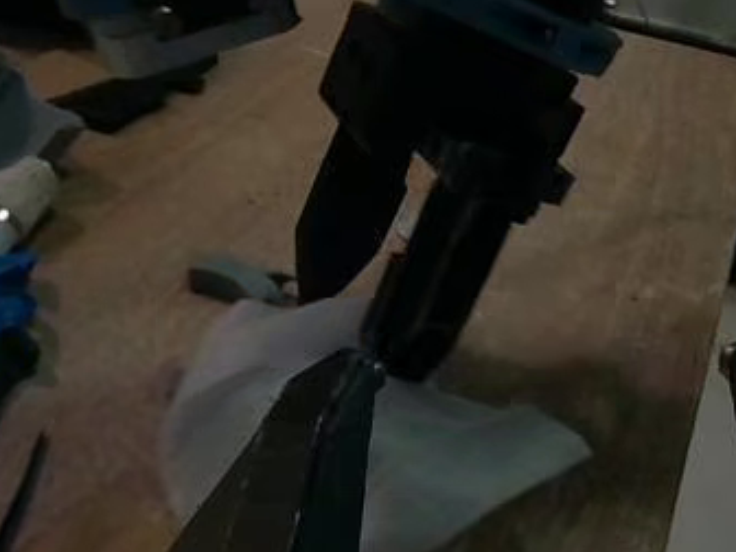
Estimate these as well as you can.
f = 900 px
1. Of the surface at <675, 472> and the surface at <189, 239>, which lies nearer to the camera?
the surface at <675, 472>
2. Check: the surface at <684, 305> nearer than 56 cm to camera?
yes
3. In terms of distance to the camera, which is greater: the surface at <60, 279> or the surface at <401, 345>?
the surface at <60, 279>
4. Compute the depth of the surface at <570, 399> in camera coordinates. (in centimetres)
approximately 27.7 cm
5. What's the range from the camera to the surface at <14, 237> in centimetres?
approximately 31.7 cm
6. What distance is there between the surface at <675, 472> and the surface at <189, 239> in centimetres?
approximately 18.8 cm
